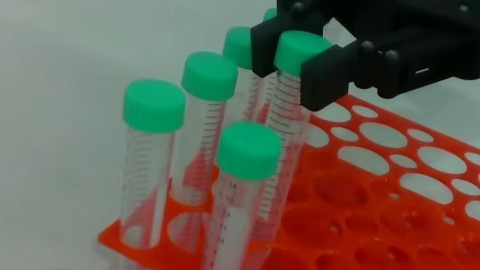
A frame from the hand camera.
Is the green cap @ <154, 103> more than 0.3 in wide, edge to edge? Yes or no?
Answer:
yes
Find the depth of the green cap @ <154, 103>. Tell me briefly.
Answer:
I'd estimate 9 in.
